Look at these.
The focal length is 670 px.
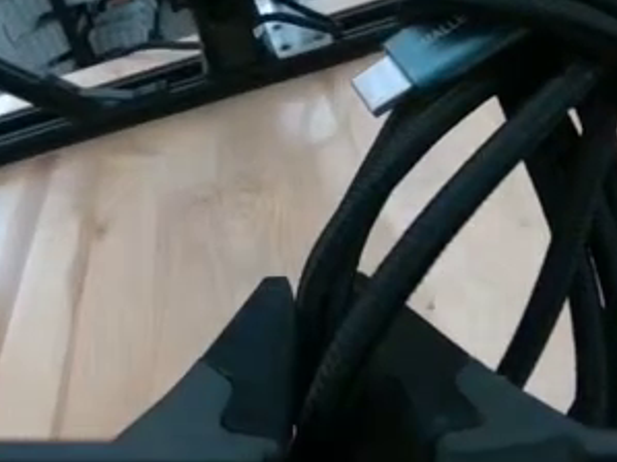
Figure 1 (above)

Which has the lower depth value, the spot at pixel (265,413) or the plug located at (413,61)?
spot at pixel (265,413)
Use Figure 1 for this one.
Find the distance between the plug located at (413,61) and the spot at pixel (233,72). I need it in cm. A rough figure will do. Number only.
47
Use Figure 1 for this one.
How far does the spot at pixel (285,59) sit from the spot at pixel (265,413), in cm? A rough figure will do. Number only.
50
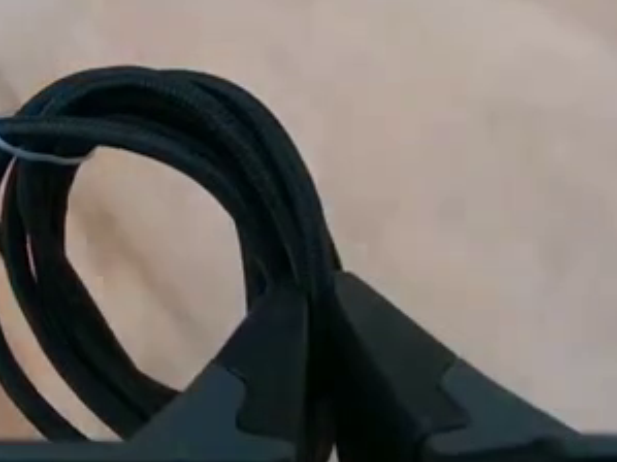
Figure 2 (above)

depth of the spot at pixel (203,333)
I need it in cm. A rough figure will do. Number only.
18
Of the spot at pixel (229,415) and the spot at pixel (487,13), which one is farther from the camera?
spot at pixel (487,13)
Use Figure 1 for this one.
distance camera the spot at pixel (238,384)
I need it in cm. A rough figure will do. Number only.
7
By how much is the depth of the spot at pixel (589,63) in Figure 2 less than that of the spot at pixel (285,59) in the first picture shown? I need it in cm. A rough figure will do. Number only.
35
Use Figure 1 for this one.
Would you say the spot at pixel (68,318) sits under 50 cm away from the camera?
Yes.
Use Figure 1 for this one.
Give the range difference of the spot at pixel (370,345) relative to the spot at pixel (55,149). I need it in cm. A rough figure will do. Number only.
-46
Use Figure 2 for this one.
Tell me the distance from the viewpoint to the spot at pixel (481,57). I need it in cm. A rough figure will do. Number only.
20
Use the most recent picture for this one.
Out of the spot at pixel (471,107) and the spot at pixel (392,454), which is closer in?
spot at pixel (392,454)
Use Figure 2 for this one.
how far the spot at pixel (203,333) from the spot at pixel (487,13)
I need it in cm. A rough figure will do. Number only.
13
